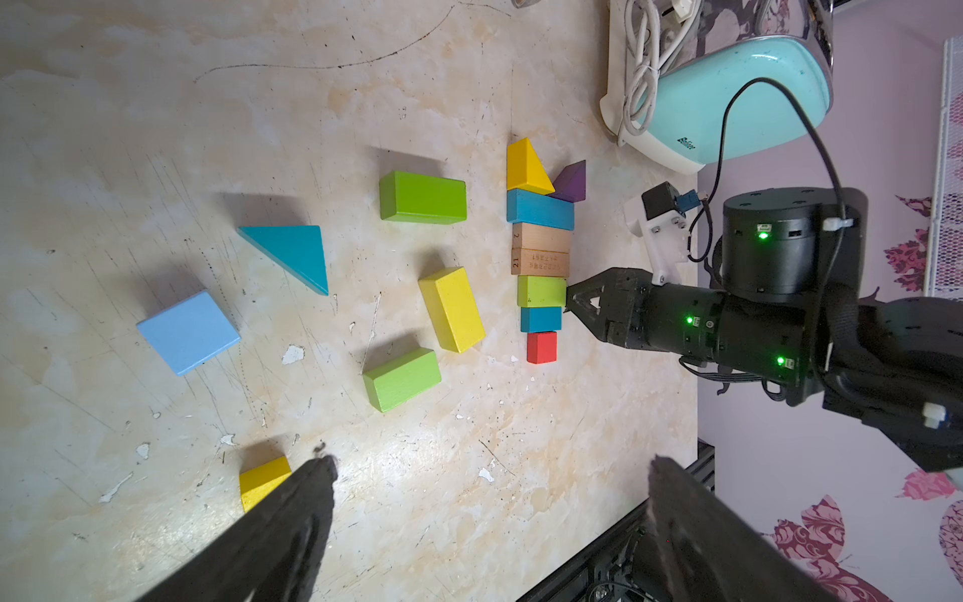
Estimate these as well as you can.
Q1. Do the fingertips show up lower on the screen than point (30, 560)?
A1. no

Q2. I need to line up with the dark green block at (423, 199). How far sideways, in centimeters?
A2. left: 5

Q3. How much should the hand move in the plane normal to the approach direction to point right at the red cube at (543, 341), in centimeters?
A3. right: 6, down: 12

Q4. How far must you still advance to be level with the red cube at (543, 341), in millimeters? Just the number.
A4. 226

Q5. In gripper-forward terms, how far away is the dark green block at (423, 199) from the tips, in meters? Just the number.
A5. 0.19

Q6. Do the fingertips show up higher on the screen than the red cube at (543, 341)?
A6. no

